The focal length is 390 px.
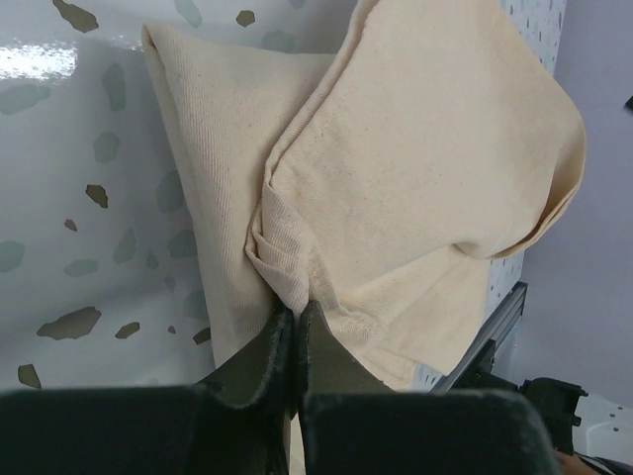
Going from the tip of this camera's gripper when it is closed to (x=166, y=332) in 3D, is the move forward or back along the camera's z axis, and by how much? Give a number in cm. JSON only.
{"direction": "forward", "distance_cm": 3.1}

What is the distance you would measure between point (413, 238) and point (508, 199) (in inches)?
4.00

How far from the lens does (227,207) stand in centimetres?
12.4

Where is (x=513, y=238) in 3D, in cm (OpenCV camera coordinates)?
(13.0, -0.1, 26.1)

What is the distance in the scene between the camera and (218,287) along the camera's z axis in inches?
5.42

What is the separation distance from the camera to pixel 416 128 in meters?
0.17

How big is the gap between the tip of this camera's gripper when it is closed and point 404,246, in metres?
0.06

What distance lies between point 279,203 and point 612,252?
751 millimetres

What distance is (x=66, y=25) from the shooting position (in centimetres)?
12.5

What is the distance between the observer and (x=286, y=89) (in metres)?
0.14

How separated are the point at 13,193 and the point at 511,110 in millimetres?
248

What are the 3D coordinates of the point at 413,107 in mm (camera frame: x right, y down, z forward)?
(41, -60, 172)

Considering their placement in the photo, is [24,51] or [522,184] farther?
[522,184]

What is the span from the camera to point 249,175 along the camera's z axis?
0.13m

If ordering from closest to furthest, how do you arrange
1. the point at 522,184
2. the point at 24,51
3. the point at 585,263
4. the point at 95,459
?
the point at 95,459
the point at 24,51
the point at 522,184
the point at 585,263

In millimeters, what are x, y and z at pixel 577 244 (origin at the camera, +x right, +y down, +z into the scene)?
(465, 8, 698)

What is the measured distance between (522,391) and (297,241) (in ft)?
1.77

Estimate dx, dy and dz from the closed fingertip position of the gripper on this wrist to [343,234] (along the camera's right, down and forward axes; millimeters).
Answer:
(16, -27, 5)

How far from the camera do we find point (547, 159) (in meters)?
0.25

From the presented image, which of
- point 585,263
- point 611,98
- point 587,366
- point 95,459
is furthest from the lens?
point 587,366

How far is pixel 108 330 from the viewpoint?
158 millimetres

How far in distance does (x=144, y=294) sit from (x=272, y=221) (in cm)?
7.6

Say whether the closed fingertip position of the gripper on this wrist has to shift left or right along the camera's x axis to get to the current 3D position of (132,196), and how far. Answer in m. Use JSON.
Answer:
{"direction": "left", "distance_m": 0.068}

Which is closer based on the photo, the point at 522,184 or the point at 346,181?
the point at 346,181

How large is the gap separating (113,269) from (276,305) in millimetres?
70

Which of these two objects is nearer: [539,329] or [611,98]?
[611,98]

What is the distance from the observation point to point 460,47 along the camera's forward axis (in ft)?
0.64
